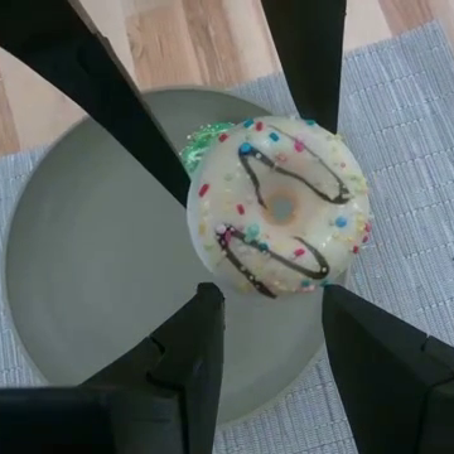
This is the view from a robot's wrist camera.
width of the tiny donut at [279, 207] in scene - 4.7 centimetres
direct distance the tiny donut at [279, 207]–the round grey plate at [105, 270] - 17.5 centimetres
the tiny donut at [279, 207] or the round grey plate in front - The tiny donut
